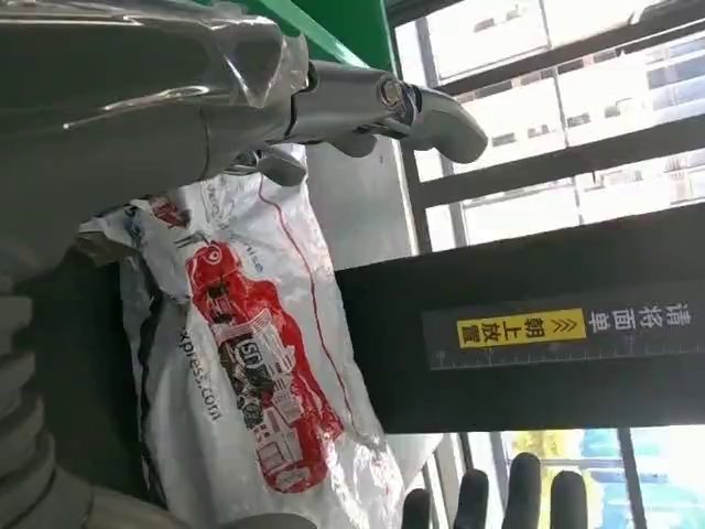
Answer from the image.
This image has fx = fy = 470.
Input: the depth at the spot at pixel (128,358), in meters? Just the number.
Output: 0.233
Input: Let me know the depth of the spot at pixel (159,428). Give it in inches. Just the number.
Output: 8.4
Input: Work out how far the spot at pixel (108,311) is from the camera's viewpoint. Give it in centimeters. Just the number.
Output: 22.5
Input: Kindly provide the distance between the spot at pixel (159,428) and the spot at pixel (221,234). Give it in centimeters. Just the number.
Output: 9.2
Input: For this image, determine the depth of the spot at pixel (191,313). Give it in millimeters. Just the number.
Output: 203
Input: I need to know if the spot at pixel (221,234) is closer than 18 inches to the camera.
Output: Yes.
